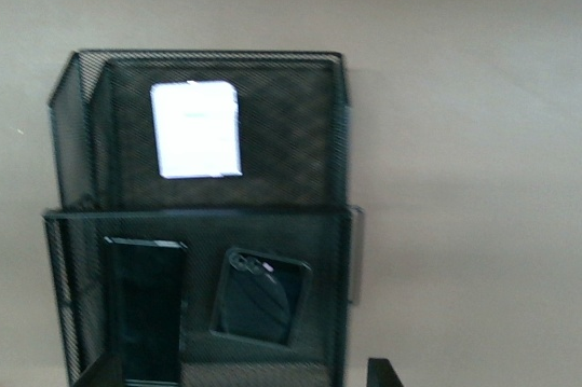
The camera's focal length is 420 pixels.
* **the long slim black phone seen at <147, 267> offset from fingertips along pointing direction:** 30.8 cm.
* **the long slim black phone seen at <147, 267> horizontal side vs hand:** Left.
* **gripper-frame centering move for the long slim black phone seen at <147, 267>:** Left: 13.2 cm / down: 3.4 cm.
